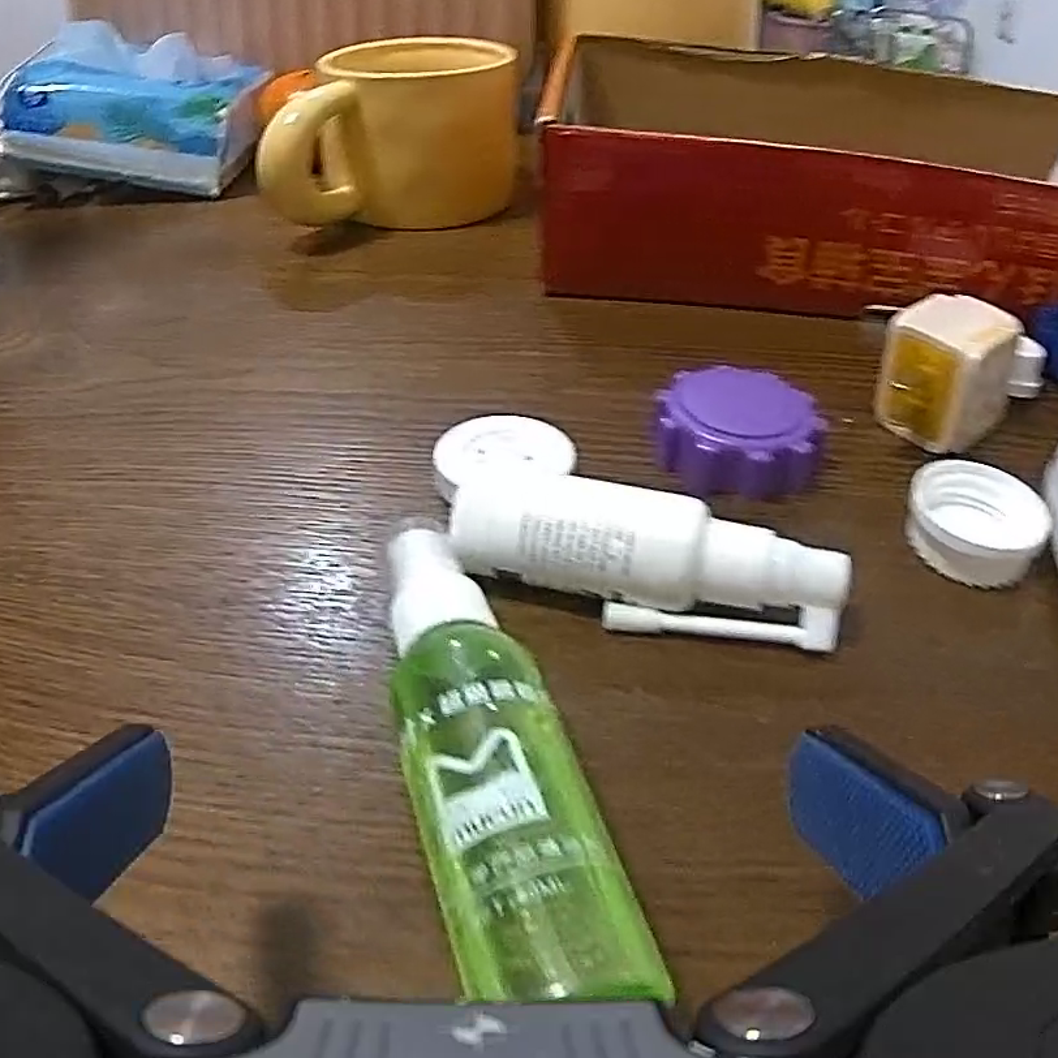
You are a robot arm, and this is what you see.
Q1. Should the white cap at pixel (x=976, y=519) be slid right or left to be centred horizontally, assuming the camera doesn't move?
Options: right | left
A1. left

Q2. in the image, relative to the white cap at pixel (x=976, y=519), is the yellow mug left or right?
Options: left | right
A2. left

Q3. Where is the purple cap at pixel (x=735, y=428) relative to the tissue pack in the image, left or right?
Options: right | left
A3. right

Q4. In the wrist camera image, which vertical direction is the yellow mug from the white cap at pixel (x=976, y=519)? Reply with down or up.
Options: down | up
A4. up

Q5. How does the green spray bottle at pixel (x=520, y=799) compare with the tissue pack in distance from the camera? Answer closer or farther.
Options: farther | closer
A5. closer

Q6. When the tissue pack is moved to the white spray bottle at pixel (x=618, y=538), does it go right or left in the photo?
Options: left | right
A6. right

